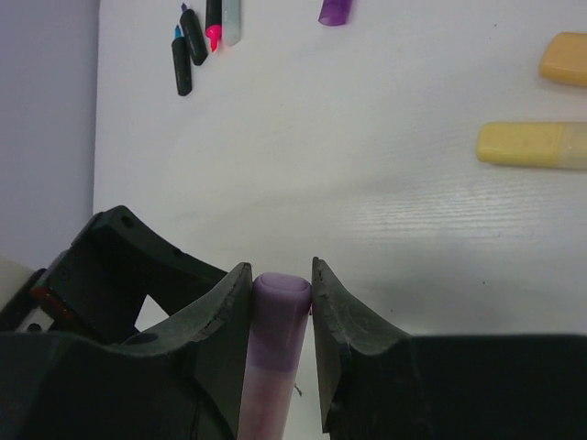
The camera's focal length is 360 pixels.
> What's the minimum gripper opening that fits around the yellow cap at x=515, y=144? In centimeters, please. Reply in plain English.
The yellow cap at x=515, y=144 has a width of 2.3 centimeters.
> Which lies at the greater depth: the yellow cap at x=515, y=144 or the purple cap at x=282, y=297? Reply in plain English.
Of the yellow cap at x=515, y=144 and the purple cap at x=282, y=297, the one with the larger depth is the yellow cap.
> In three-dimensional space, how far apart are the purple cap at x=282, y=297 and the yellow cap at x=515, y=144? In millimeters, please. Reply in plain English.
The distance from the purple cap at x=282, y=297 to the yellow cap at x=515, y=144 is 157 millimeters.
